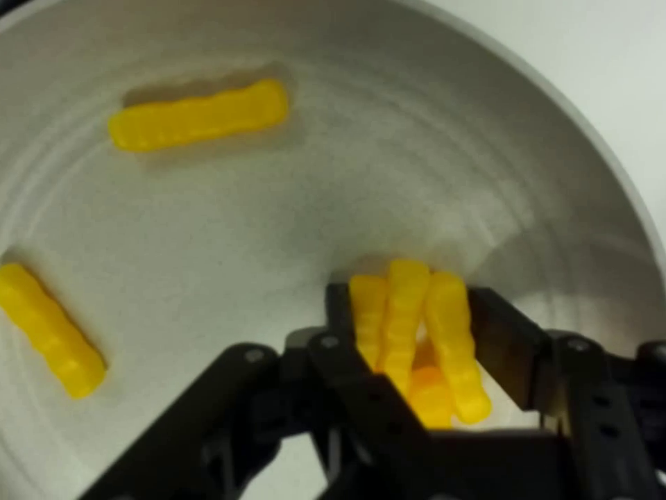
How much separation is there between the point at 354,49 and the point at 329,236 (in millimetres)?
59

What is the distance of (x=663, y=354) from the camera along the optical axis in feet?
0.389

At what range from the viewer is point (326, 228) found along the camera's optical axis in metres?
0.171

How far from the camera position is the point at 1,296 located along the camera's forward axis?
0.559 feet

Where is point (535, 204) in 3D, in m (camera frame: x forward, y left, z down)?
(0.160, -0.063, -0.014)

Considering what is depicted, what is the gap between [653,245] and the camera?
0.476 feet

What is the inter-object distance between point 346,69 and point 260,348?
0.282ft

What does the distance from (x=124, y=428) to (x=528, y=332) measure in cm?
15.8

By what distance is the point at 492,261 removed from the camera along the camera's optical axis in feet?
0.561

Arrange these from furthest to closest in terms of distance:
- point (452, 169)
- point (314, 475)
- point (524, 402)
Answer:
point (314, 475) > point (452, 169) > point (524, 402)

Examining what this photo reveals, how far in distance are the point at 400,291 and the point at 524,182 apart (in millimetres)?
50

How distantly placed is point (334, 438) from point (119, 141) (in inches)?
4.23

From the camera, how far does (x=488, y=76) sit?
144 mm

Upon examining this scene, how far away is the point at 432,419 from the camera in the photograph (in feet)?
0.527

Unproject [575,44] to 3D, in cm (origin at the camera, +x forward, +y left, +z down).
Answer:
(15.1, -7.0, -6.0)

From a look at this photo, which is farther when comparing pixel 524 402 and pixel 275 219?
pixel 275 219

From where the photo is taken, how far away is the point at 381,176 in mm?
164

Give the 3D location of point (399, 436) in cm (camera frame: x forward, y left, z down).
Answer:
(8.7, -1.1, 3.2)

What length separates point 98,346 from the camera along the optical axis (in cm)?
18.9

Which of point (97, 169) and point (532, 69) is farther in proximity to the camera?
point (97, 169)

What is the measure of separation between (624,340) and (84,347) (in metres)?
0.180

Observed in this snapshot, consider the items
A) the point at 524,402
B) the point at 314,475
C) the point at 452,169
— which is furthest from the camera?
the point at 314,475

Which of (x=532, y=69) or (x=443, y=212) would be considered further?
(x=443, y=212)
